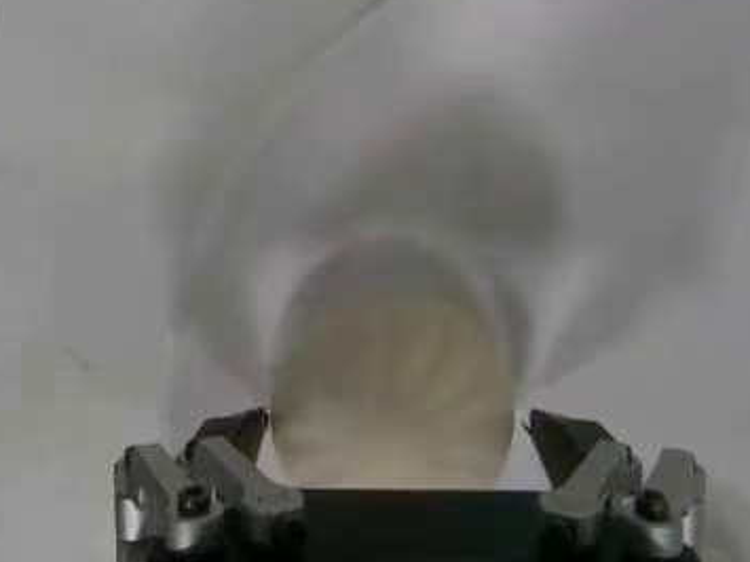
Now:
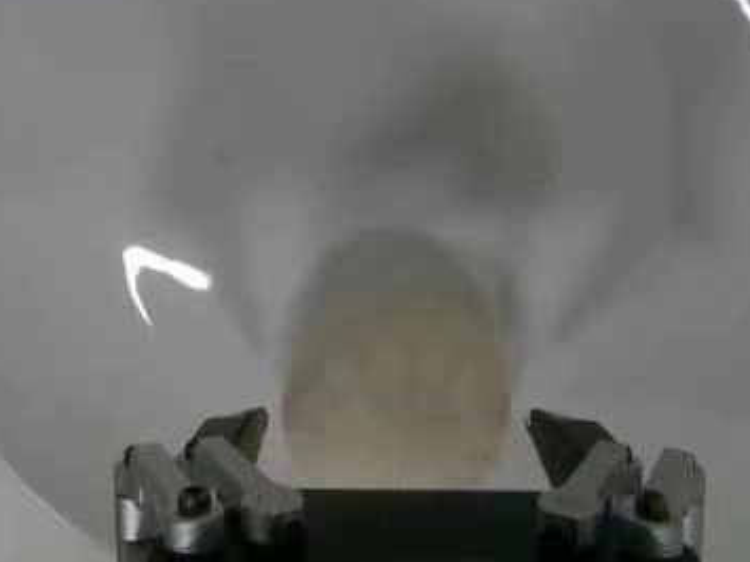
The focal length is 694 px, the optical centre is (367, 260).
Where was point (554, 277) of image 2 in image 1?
out of view
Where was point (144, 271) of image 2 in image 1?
hidden
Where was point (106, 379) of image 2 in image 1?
out of view
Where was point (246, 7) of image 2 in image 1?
[495, 259]
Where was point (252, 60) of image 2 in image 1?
[500, 307]
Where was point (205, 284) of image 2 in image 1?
hidden
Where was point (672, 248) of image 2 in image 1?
out of view
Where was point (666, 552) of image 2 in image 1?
on the gripper
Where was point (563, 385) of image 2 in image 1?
out of view
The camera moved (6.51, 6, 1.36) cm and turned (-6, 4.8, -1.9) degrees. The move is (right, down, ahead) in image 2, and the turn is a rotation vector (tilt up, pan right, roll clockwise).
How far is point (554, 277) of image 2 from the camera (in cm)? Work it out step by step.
Same point in image 1: out of view, so can't triangulate
Estimated depth: about 25.5 cm
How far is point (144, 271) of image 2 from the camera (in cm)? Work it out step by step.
Same point in image 1: hidden, so can't triangulate
Estimated depth: about 24.4 cm
